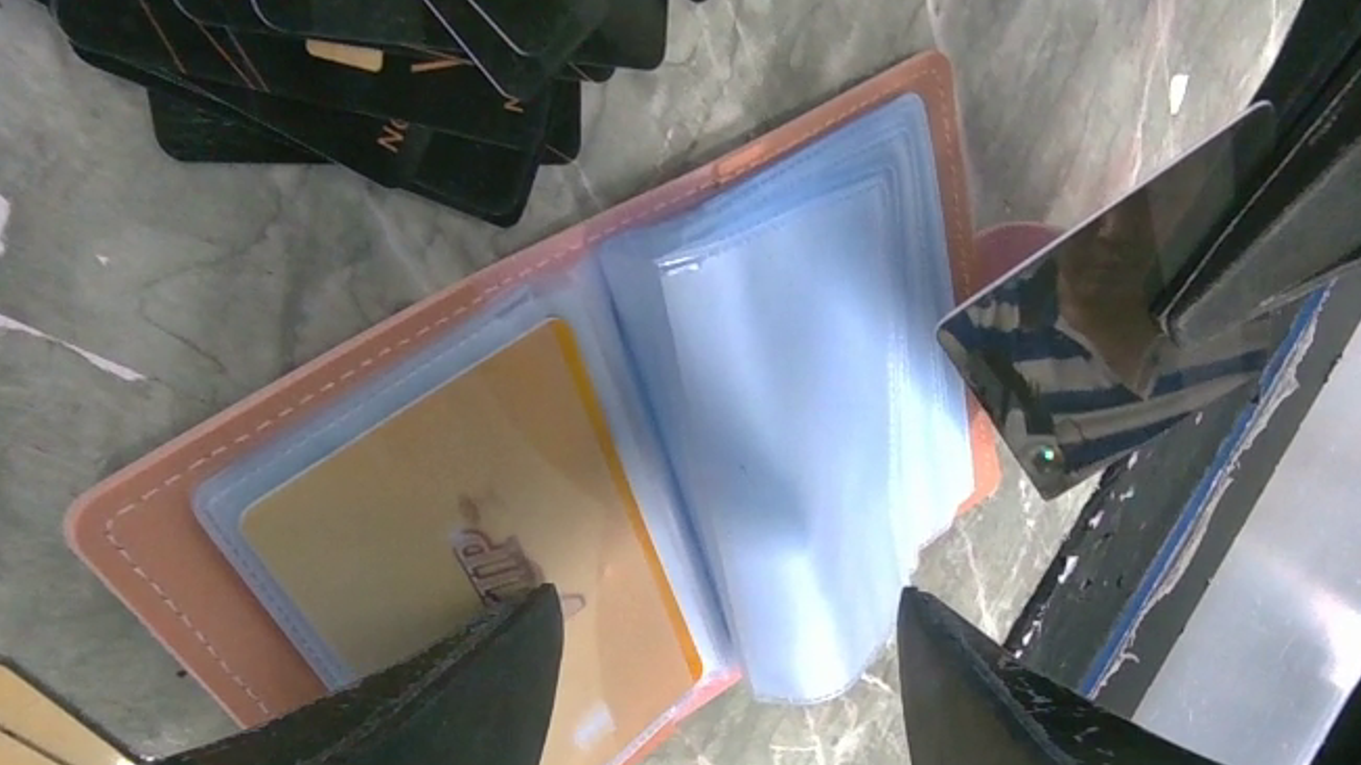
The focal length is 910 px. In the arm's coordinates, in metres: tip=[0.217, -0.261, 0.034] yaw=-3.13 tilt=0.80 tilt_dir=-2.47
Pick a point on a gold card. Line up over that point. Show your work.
Gold card: at (469, 504)
Spot straight below the gripper: (637, 548)
Error right in the image ~ -0.030 m
Error up in the image ~ 0.017 m
Image right, in the arm's axes = (cos(yaw), sin(yaw)) = (cos(-3.13), sin(-3.13)) = (-1.000, -0.012)
Image up, in the arm's axes = (-sin(yaw), cos(yaw)) = (0.012, -1.000)
Move = error right * image right + error up * image up = -0.030 * (-1.000, -0.012) + 0.017 * (0.012, -1.000) = (0.030, -0.017) m
Target = tip + move = (0.217, -0.261) + (0.030, -0.017) = (0.247, -0.278) m
Distance to move = sqrt(0.030**2 + (-0.017)**2) = 0.034 m
Lined up before moving (within 0.02 m)? 0.034 >= 0.02, so no
